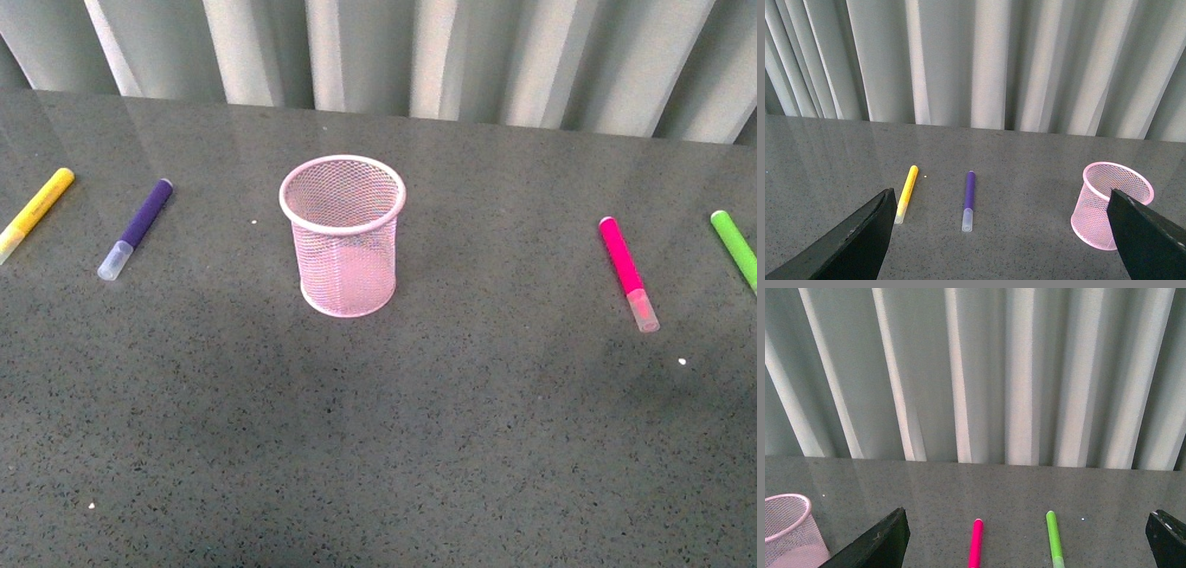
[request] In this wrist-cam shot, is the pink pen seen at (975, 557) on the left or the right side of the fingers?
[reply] left
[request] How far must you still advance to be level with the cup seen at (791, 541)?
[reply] 15.2 cm
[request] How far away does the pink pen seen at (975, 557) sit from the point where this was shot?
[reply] 40.4 cm
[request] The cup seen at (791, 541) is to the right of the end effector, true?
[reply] no
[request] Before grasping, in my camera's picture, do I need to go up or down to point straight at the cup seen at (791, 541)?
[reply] down
